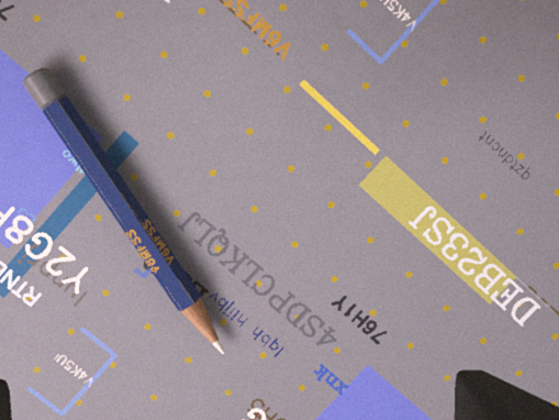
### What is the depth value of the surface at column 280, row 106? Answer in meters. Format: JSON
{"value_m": 0.227}

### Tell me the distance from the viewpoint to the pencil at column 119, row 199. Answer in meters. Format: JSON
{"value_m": 0.222}

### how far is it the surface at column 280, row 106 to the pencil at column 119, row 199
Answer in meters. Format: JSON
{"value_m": 0.065}

